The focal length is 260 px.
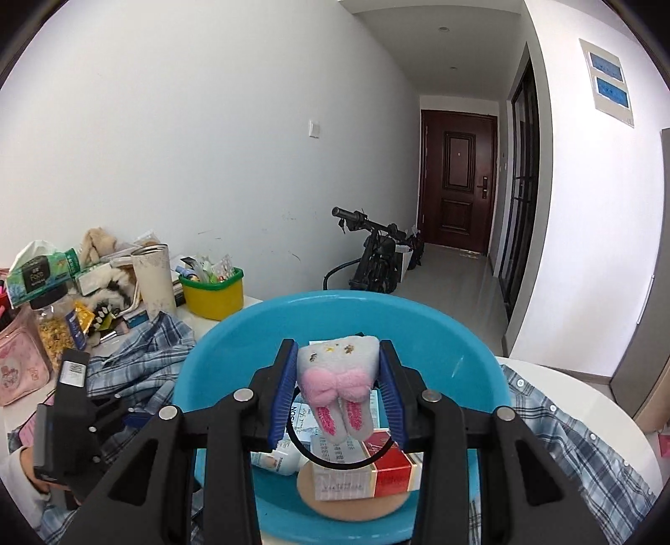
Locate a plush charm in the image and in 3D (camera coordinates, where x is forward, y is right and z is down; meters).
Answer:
[337,386], at (0.106, 0.002, 0.046)

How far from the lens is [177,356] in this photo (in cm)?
31.0

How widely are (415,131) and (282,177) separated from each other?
2.93 m

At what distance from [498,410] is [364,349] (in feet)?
0.21

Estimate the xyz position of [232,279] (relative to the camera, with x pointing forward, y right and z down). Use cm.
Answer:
(48.9, -20.2, -0.3)

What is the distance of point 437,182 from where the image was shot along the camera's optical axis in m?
3.56

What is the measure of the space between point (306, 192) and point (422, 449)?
1.35 m

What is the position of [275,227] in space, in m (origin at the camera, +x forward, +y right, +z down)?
(1.148, -0.268, -0.247)

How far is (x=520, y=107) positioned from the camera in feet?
5.60

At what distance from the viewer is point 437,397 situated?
2.87 inches

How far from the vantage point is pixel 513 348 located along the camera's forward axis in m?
1.27

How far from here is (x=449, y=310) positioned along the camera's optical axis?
209.8 cm

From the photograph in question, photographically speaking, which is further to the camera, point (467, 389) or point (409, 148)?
point (409, 148)

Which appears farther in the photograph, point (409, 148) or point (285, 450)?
point (409, 148)

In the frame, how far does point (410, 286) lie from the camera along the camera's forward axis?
2.56m

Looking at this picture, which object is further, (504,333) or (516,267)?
(516,267)

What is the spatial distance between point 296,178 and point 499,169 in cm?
334.8

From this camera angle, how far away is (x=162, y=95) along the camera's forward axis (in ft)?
1.60
